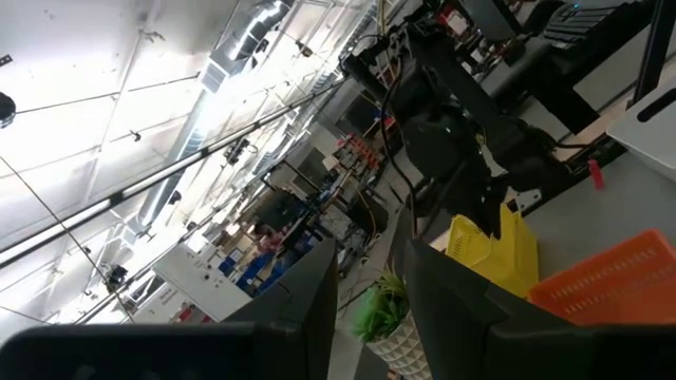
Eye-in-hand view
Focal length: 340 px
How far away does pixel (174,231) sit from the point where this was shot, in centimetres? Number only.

483.3

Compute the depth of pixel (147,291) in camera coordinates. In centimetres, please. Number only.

469.7

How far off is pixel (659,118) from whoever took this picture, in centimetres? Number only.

48.7

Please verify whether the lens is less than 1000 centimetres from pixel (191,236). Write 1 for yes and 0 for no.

1

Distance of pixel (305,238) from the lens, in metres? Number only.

4.129

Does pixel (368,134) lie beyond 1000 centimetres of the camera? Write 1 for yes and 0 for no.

0

